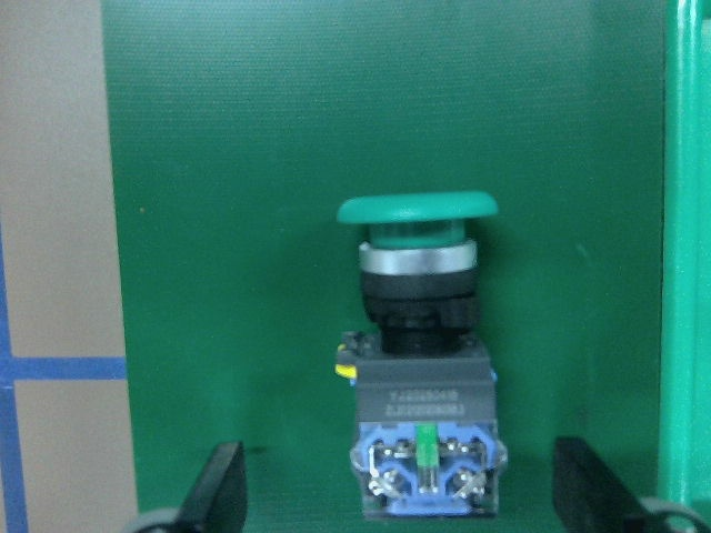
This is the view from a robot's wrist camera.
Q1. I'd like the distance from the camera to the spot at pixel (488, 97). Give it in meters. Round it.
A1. 0.16

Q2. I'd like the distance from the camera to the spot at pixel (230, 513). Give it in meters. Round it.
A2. 0.11

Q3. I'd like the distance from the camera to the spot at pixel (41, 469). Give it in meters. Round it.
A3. 0.23

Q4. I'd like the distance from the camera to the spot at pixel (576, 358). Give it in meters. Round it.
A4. 0.17

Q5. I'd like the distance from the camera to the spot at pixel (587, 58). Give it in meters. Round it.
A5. 0.16

